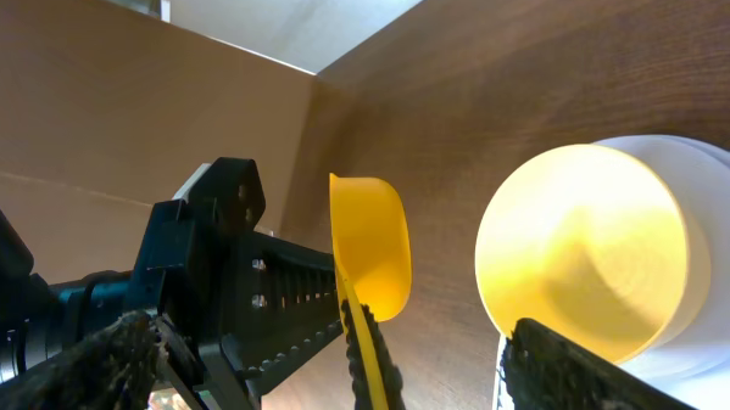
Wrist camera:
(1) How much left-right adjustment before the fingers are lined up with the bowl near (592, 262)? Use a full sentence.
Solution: The lateral move that lines the hand up with the bowl near (592, 262) is 15.5 centimeters to the right.
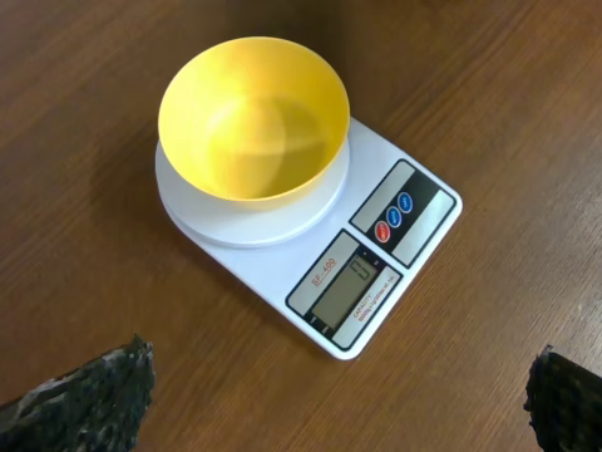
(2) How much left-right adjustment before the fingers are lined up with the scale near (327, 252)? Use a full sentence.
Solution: The lateral move that lines the hand up with the scale near (327, 252) is 1.3 centimeters to the left.
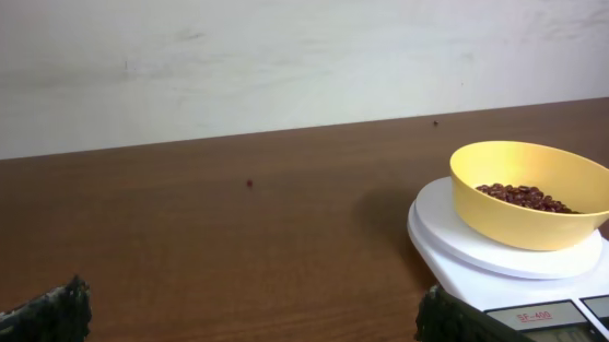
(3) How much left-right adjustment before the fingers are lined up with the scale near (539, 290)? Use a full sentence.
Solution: The lateral move that lines the hand up with the scale near (539, 290) is 21.2 centimeters to the right.
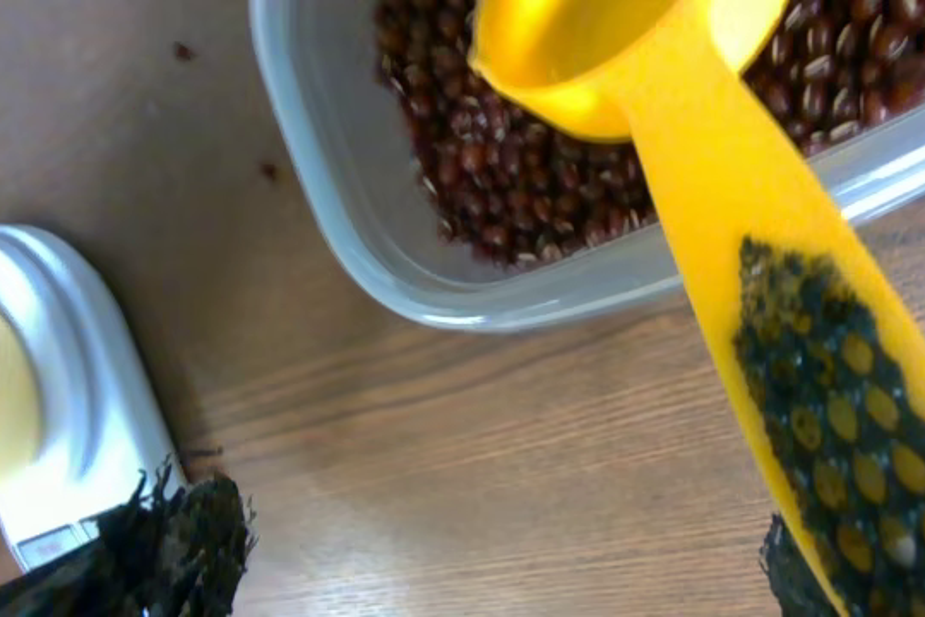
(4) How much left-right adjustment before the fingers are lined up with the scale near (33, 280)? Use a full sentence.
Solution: The lateral move that lines the hand up with the scale near (33, 280) is 22.7 centimeters to the left.
